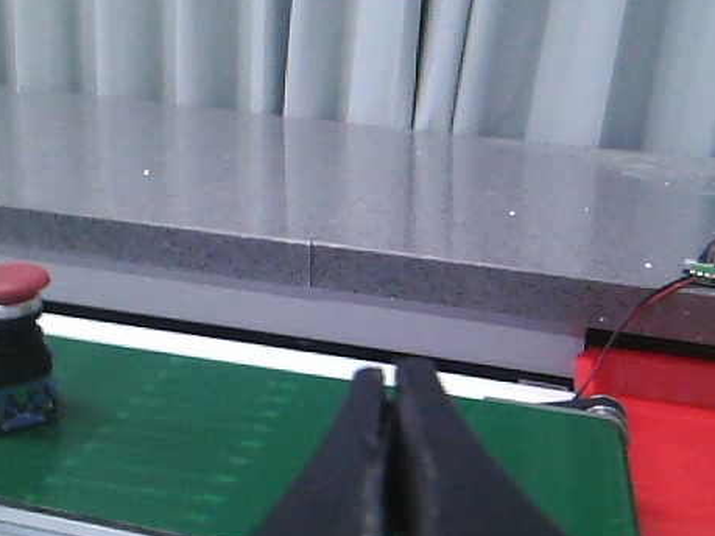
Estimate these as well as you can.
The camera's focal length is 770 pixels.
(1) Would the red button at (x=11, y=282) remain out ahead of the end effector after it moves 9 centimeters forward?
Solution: Yes
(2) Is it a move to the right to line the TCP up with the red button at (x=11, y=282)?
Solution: No
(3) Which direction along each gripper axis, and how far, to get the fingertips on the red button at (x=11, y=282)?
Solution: 18.2 centimeters left / 8.8 centimeters down / 23.3 centimeters forward
